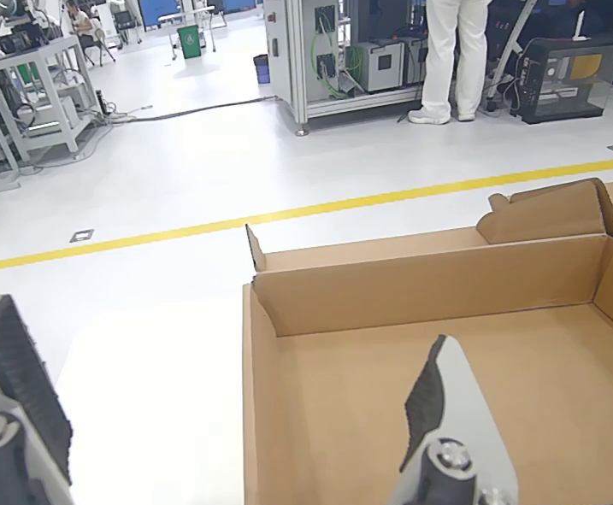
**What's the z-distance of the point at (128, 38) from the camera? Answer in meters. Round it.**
Around 6.1 m.

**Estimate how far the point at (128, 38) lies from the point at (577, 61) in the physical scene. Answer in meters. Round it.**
Around 5.7 m.

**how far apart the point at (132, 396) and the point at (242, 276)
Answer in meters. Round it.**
Around 1.4 m.

